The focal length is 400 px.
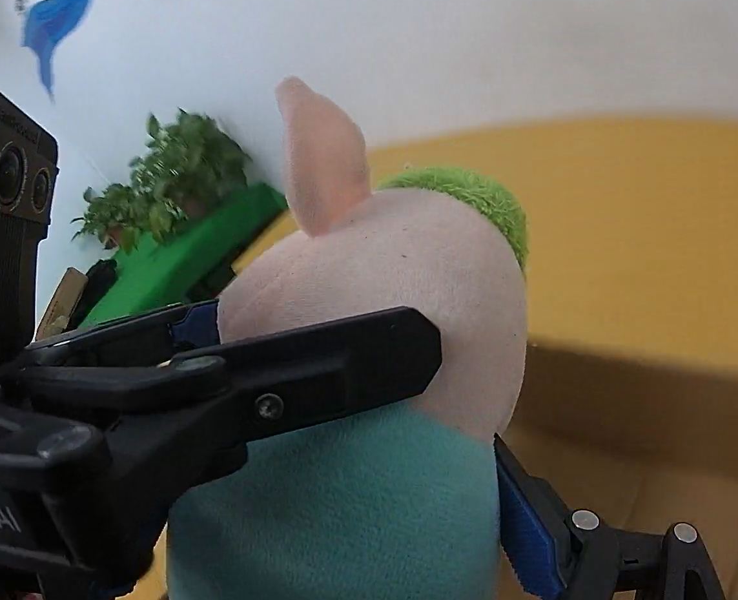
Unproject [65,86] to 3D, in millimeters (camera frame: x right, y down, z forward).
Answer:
(-1385, -1063, 1272)

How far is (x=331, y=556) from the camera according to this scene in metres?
0.071

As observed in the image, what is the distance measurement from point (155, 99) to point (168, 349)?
1340 millimetres

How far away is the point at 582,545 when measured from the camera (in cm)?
6.6

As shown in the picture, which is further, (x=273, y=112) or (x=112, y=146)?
(x=112, y=146)

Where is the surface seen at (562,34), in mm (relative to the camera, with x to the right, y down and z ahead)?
(305, -406, 456)

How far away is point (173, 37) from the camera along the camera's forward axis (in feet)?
2.700

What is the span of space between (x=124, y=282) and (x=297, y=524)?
1.350 m

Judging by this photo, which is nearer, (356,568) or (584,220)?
(356,568)

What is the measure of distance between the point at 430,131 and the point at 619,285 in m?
0.562

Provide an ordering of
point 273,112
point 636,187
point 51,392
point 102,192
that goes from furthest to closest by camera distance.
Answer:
point 102,192 > point 273,112 > point 636,187 > point 51,392

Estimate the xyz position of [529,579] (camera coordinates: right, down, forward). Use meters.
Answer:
(0.041, 0.065, 0.072)

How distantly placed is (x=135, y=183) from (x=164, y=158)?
0.463ft

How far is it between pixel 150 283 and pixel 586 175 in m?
1.025

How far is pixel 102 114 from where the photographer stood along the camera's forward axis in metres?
1.315

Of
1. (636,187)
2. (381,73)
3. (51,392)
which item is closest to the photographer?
(51,392)

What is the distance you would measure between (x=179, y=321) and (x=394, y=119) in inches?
29.18

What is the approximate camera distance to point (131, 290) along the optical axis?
1.019 m

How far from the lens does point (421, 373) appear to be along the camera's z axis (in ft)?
0.285

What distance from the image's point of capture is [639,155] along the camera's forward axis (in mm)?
391

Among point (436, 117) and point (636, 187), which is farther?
point (436, 117)

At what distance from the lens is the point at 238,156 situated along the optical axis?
3.358 feet

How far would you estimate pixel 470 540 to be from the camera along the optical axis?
78mm
